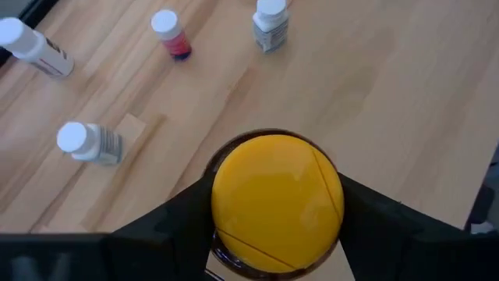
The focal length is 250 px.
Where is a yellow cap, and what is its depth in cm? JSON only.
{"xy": [277, 194], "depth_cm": 9.0}
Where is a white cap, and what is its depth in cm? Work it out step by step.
Pixel: (165, 23)
Opposite edges: (154, 30), (178, 18)
Apparent span = √((178 − 154)² + (30 − 18)²) = 27 px
True span ≈ 3.7 cm
Distance = focal length × true span ÷ apparent span = 250 × 3.7 ÷ 27 = 34.3 cm
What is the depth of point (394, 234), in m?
0.063
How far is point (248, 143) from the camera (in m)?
0.100
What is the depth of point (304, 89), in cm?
24.1
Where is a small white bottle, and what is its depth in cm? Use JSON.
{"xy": [270, 16], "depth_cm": 34.7}
